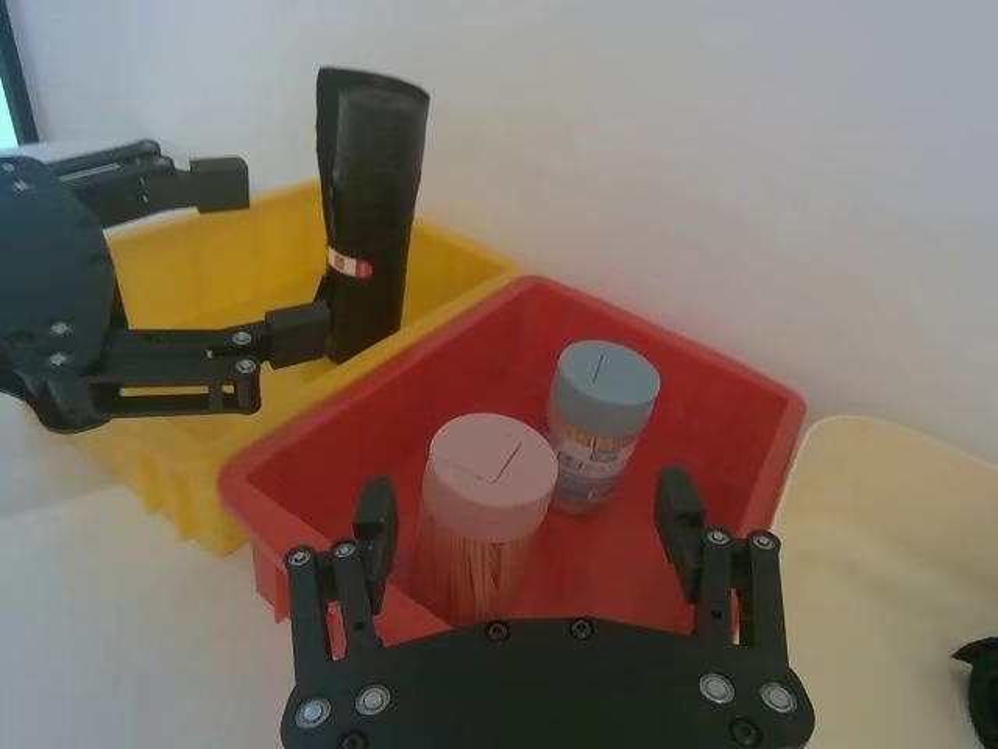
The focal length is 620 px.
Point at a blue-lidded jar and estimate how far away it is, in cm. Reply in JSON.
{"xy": [604, 389], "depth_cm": 27.7}
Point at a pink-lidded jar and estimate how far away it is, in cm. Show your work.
Position in the image: (490, 476)
Edges: (421, 506), (533, 534)
Size in the image = sqrt((533 - 421)^2 + (534 - 506)^2) = 115 px
Physical size: about 4.3 cm
Depth = focal length * physical size / size in the image = 620 * 4.3 / 115 = 23.2 cm
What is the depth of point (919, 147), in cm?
27.9
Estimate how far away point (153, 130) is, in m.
0.602
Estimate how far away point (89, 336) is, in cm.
13.5
